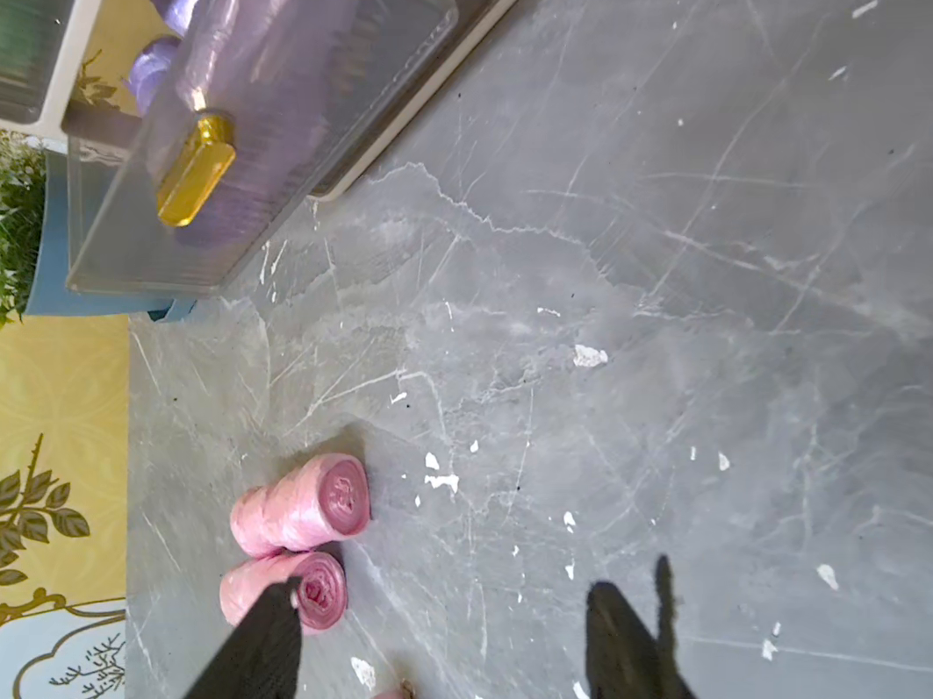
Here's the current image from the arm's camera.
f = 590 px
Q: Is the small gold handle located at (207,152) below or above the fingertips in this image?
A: Above.
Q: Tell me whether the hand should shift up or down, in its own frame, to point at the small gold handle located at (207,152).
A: up
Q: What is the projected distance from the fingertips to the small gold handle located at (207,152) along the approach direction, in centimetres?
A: 12.2
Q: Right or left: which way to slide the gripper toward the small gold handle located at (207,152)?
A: left
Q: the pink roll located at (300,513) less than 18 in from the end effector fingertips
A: Yes.
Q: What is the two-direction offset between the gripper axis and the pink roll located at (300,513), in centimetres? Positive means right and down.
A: -6.5, 15.0
